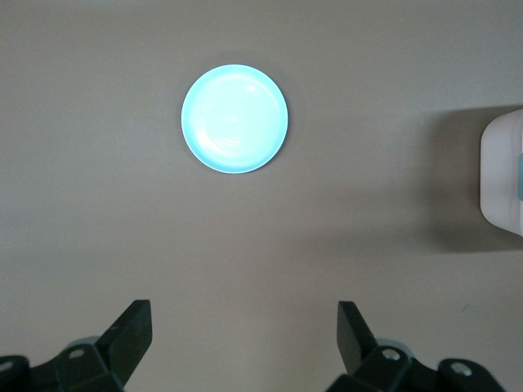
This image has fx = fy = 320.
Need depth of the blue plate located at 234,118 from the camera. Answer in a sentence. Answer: The z-distance from the camera to the blue plate located at 234,118 is 0.564m.
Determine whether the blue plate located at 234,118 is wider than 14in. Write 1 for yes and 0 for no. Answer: 0
